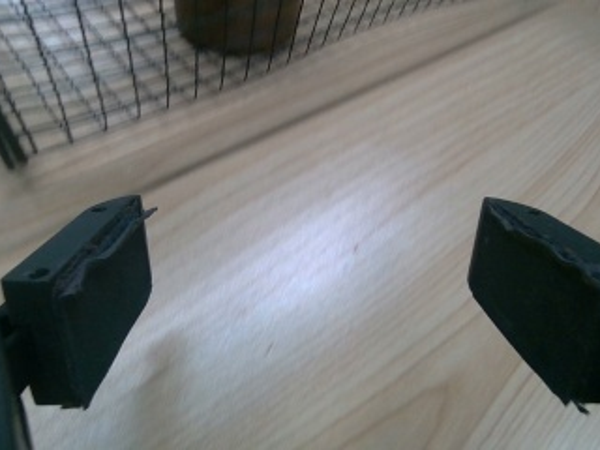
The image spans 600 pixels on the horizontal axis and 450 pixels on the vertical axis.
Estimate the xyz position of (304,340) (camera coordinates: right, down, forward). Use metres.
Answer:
(0.001, 0.037, 0.130)

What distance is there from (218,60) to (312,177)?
84mm

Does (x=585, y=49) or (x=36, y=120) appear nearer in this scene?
(x=36, y=120)

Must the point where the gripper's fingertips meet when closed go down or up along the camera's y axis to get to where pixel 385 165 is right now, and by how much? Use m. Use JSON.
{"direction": "up", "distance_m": 0.032}

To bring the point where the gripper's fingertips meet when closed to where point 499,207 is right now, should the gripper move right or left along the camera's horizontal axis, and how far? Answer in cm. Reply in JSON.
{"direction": "right", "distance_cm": 3.7}

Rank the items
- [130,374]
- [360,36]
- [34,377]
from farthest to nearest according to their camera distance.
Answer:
[360,36]
[130,374]
[34,377]

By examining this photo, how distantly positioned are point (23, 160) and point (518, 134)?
0.223 meters

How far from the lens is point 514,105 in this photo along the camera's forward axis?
22.4 cm

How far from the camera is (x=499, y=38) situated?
26.4 centimetres

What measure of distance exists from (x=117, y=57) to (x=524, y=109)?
0.212 meters

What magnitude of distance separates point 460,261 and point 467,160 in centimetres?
5.8

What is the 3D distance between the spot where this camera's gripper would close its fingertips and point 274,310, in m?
0.033

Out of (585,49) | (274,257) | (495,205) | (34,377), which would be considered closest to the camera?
(34,377)

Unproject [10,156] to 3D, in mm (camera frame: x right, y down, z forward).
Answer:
(-103, -24, 139)

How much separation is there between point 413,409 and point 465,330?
0.035 meters

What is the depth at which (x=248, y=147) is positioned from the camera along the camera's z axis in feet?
0.567

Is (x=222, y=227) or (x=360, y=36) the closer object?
(x=222, y=227)

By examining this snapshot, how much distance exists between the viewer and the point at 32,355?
6.5 centimetres

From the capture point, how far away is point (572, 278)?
7.0 centimetres

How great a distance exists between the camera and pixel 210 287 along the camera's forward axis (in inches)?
5.30

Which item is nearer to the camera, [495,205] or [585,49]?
[495,205]

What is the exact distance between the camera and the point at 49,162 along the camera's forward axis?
15.1cm

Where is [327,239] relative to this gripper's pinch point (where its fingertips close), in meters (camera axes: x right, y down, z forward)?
(0.004, -0.001, 0.041)

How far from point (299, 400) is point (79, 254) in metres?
0.078

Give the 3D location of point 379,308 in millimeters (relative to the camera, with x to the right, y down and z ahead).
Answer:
(27, 29, 141)

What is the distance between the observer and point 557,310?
0.241 feet

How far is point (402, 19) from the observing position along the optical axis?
25.6 cm
